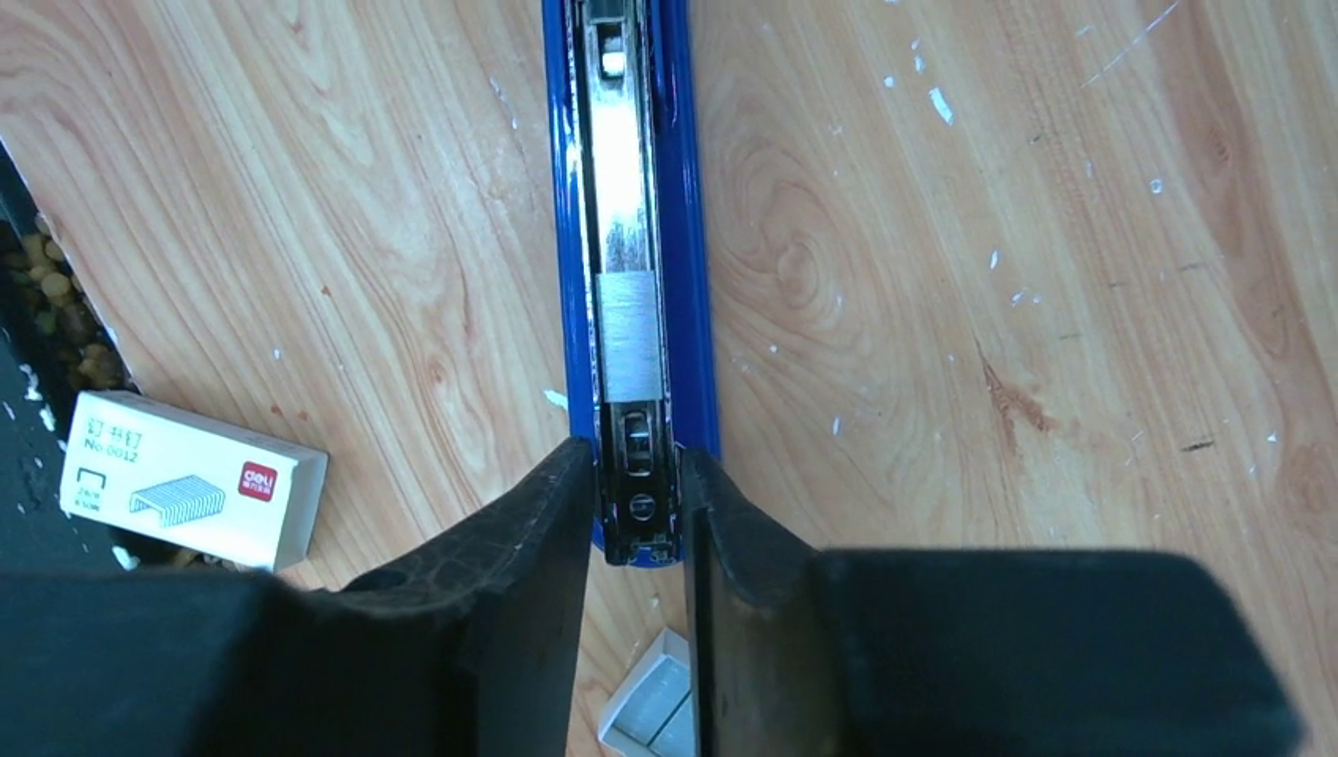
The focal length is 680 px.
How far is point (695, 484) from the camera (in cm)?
11.7
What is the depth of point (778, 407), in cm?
16.7
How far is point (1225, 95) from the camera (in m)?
0.15
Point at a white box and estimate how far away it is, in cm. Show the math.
Position in the image: (174, 477)
Endpoints: (173, 541), (209, 418)
Size in pixels = sqrt((209 - 173)^2 + (541 - 418)^2) = 128 px
Actual size ≈ 3.0 cm
Distance from the camera = focal length * actual size / size in pixels = 680 * 3.0 / 128 = 15.9 cm
